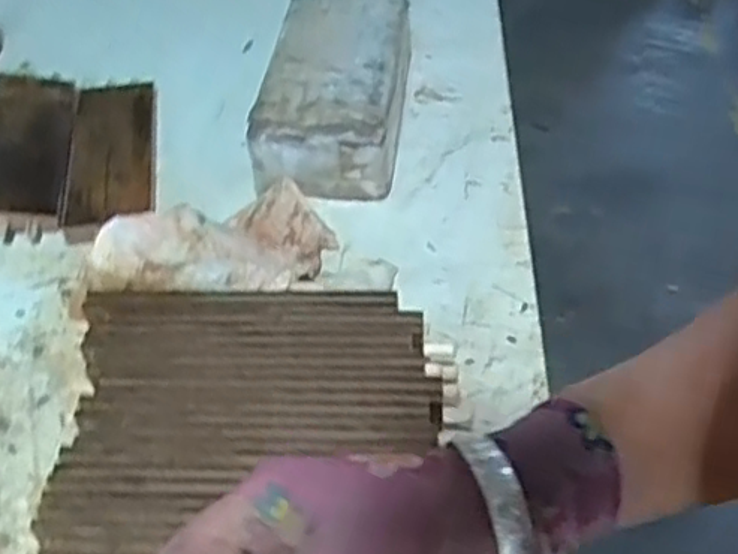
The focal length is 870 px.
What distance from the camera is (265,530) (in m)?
0.28

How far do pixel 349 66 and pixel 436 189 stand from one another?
118 mm

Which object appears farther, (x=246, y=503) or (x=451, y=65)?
(x=451, y=65)

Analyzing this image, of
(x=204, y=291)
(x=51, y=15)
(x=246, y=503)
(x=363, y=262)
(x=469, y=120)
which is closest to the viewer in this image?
(x=246, y=503)

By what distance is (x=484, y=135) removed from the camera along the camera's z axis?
2.351ft

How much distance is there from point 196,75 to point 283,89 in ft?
0.71

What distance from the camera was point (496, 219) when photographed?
63.3 centimetres

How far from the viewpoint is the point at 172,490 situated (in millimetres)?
417

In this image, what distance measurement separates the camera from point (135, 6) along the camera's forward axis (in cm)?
90.0

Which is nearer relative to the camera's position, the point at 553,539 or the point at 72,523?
the point at 553,539

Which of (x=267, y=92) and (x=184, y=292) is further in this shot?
(x=267, y=92)

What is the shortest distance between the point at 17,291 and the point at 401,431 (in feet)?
1.09

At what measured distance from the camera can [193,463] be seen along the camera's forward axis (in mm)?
426

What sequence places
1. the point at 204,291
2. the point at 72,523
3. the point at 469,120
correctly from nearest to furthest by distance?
the point at 72,523, the point at 204,291, the point at 469,120

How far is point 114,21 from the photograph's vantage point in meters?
0.90

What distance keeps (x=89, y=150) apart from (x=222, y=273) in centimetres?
24.9

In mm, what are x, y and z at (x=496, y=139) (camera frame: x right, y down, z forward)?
(104, -112, 712)

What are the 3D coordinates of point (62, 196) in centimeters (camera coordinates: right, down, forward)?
(-23.6, -6.1, 66.4)

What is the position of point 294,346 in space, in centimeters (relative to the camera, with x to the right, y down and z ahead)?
(-4.1, 3.8, 47.5)

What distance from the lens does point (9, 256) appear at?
0.64 meters

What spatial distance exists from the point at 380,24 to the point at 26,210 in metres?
0.32

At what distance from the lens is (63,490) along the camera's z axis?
0.42m

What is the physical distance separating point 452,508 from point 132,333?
270mm
